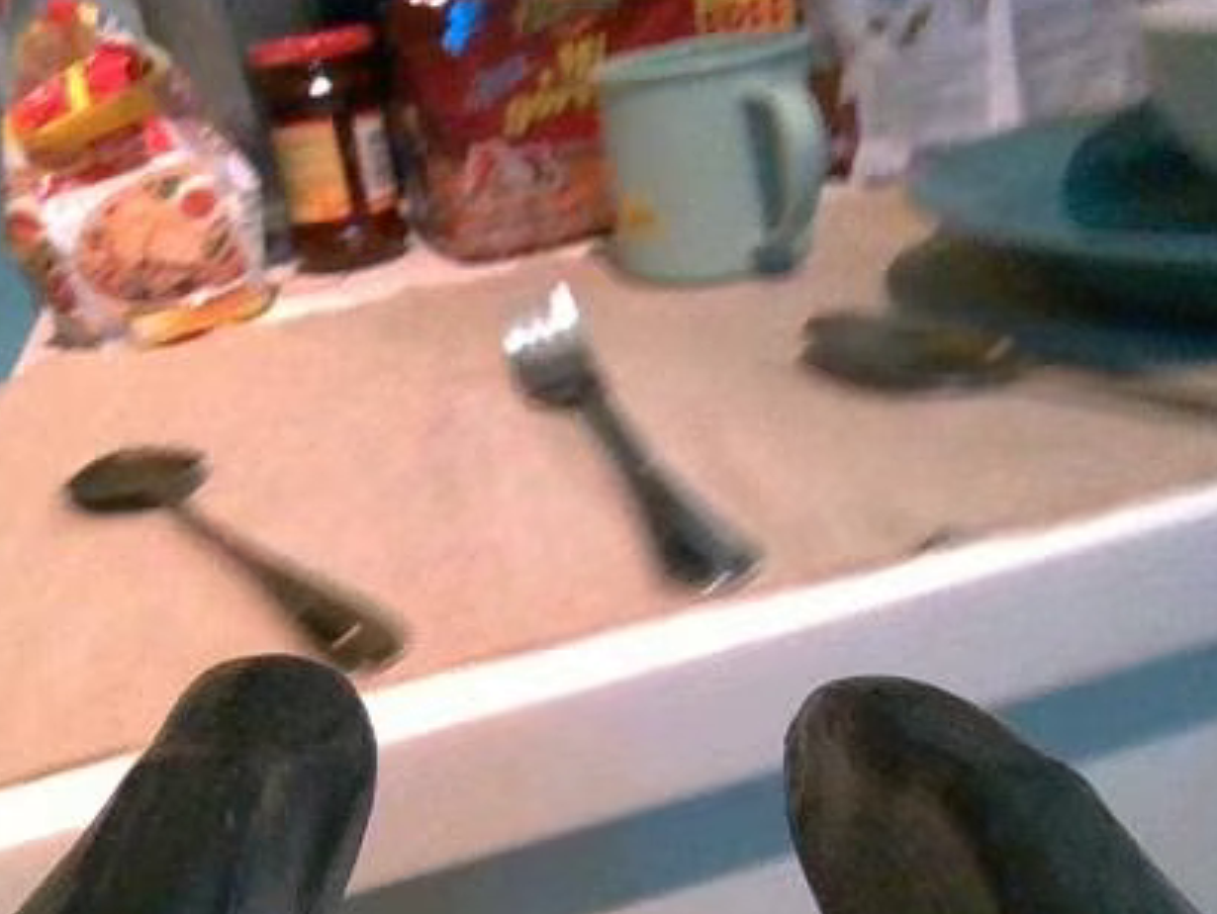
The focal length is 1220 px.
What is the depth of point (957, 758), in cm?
8.2
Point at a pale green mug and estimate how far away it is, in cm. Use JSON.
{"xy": [707, 120], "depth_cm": 42.6}
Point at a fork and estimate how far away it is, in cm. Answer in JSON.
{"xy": [702, 550], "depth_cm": 27.1}
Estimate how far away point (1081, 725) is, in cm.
28.1
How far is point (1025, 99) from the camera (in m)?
0.548
